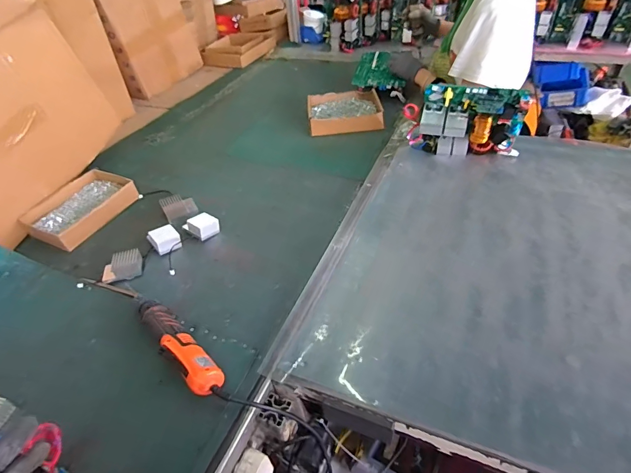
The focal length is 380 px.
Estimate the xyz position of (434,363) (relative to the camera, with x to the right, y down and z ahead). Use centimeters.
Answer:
(17.3, 18.6, 56.0)

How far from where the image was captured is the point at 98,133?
983 mm

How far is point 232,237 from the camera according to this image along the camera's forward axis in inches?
31.44

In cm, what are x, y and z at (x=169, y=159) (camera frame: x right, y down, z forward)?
(-39.9, -21.0, 104.9)

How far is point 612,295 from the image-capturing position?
61.6 cm

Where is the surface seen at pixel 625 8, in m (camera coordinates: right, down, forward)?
(1.175, -0.864, 1.451)

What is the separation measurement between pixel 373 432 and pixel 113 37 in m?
1.405

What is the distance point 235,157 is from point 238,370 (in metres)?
0.658

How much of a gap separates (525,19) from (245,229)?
880mm

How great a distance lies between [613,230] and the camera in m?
0.732

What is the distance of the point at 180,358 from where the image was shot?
539mm

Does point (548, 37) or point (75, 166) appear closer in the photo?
point (75, 166)

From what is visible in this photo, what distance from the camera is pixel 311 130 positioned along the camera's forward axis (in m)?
1.088

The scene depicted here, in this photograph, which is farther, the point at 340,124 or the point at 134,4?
the point at 134,4

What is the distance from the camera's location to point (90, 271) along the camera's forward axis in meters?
0.772

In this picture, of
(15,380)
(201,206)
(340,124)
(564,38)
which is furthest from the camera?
(564,38)

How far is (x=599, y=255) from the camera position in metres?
0.682

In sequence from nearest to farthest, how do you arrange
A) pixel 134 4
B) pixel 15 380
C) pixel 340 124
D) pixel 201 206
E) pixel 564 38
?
1. pixel 15 380
2. pixel 201 206
3. pixel 340 124
4. pixel 134 4
5. pixel 564 38

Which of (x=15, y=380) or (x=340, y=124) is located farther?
(x=340, y=124)

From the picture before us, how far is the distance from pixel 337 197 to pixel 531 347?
1.563 feet

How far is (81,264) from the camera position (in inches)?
30.72

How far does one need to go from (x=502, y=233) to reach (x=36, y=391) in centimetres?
84.0

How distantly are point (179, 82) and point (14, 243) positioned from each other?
3.139 feet
